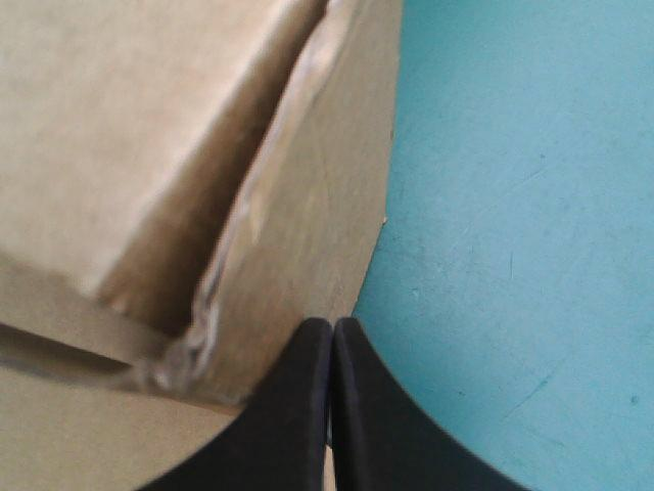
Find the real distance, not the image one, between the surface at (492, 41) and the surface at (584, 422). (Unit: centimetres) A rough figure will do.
It's about 19 centimetres.
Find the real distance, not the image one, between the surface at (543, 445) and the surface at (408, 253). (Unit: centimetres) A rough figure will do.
It's about 10 centimetres.
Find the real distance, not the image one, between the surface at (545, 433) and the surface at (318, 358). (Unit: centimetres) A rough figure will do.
It's about 17 centimetres.
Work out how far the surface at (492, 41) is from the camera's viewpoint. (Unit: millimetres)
Looks like 264 millimetres.
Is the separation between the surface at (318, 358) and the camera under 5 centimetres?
No
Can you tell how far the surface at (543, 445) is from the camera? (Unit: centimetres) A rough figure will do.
Somewhere near 22 centimetres.
